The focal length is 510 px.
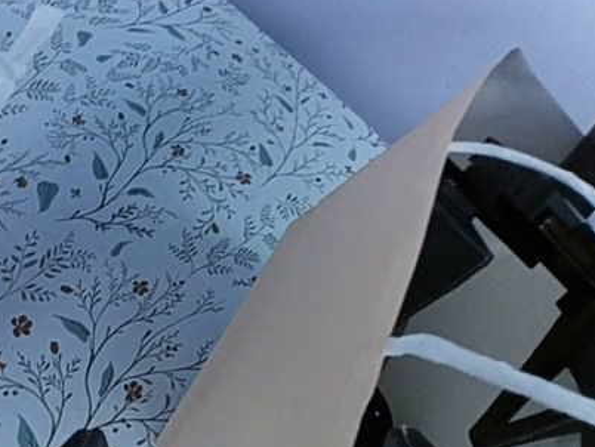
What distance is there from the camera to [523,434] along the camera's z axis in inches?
7.82

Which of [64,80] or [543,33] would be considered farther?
[543,33]

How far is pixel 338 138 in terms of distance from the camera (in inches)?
26.12

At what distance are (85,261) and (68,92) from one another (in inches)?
7.50

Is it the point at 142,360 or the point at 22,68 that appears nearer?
the point at 22,68

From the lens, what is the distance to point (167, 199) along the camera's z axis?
46.1cm

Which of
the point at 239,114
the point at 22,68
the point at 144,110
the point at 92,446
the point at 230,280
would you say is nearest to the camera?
the point at 92,446

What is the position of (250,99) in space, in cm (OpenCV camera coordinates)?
(-5.7, -15.3, 61.0)

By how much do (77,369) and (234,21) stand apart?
54.5 cm

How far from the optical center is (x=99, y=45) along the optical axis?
520mm

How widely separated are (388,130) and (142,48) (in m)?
0.398

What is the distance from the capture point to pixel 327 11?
2.342 feet

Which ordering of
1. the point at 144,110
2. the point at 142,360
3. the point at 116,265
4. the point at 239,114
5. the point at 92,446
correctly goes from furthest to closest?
the point at 239,114 → the point at 144,110 → the point at 116,265 → the point at 142,360 → the point at 92,446

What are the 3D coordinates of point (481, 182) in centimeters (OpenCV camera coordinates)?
(6.9, -1.4, 17.9)

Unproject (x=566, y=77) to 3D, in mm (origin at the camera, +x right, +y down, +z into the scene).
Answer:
(374, -194, 611)

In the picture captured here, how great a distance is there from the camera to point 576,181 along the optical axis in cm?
14.7

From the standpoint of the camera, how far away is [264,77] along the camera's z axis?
2.127 feet

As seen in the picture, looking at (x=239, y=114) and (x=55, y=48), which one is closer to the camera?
(x=55, y=48)

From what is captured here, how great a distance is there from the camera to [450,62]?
0.676 meters

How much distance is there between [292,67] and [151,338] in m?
0.465

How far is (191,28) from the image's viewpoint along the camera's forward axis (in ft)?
2.062

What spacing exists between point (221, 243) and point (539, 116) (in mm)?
323

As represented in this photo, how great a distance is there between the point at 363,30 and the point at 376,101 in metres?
0.111
